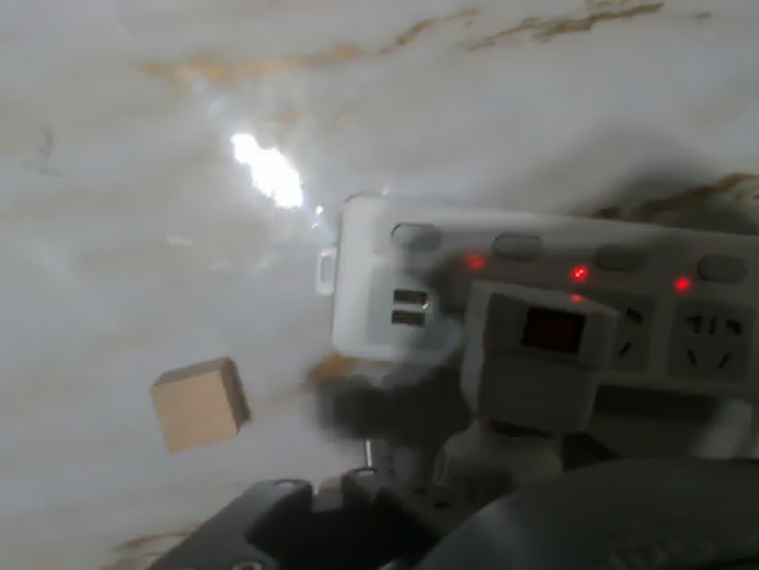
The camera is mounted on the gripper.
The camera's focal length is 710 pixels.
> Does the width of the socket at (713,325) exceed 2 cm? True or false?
true
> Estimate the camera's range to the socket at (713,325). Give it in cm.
29.8 cm
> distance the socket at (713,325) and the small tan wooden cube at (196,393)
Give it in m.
0.216 m
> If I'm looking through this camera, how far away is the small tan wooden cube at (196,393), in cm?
29.7 cm
